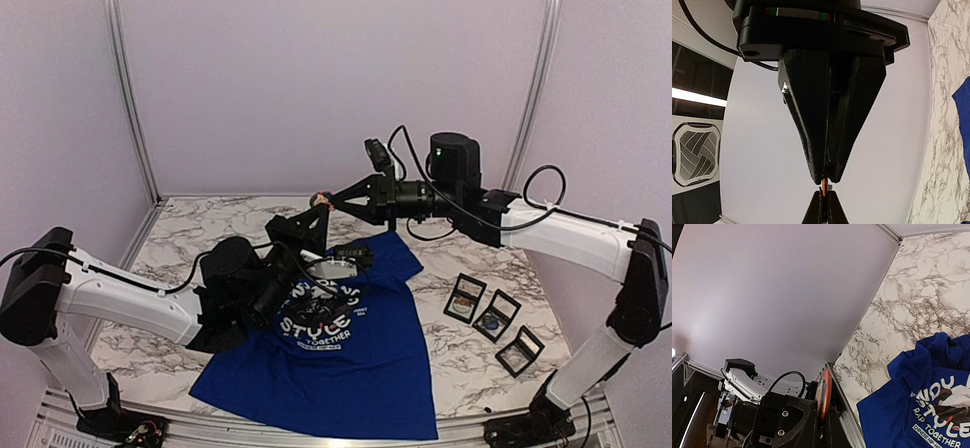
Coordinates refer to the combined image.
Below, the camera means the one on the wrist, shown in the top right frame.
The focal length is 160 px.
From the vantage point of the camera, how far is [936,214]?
31.5 cm

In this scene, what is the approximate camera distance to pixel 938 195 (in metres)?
0.341

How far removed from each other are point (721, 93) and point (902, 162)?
8.209 feet

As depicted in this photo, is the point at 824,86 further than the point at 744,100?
No

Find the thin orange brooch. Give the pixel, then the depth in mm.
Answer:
(825, 187), 88 mm

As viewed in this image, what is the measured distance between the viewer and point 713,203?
1.683 metres

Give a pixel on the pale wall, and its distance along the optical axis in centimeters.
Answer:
(766,140), 65.0 centimeters

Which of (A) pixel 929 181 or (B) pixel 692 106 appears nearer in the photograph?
(A) pixel 929 181

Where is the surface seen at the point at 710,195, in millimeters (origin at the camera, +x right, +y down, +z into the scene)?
(-1633, 1153, 1655)

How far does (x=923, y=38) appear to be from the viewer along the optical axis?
0.565 m

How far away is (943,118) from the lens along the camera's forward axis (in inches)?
16.24

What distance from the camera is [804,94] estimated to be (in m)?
0.066

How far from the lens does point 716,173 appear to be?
5.941 feet

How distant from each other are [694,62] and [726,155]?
168.0 centimetres

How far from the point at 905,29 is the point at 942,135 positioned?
1.578 feet

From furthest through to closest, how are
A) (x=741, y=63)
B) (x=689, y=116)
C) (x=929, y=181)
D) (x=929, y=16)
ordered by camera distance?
1. (x=689, y=116)
2. (x=741, y=63)
3. (x=929, y=16)
4. (x=929, y=181)

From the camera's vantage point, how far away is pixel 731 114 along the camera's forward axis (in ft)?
2.269

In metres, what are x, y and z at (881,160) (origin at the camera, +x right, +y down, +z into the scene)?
(0.224, 0.177, 0.566)

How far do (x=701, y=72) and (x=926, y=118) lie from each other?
95.56 inches
